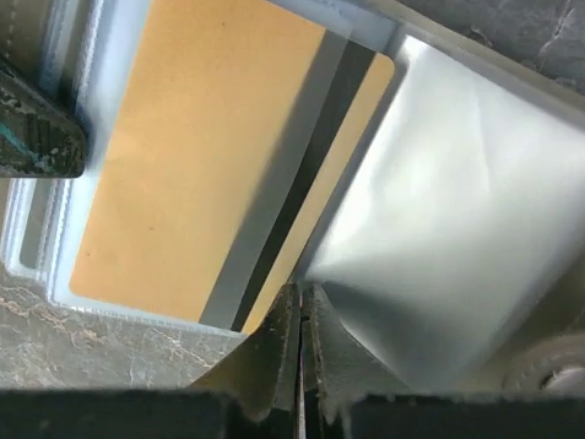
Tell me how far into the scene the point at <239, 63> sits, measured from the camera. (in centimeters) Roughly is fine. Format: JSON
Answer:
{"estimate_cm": 11}
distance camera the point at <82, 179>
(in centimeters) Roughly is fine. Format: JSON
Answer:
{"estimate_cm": 12}
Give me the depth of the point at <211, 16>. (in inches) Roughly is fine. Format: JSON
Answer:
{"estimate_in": 4}
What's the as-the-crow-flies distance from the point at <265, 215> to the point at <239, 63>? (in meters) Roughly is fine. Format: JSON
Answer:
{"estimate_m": 0.04}
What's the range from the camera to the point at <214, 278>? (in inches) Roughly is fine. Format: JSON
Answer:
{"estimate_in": 6}
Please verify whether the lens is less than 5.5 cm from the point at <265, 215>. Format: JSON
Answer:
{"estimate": false}
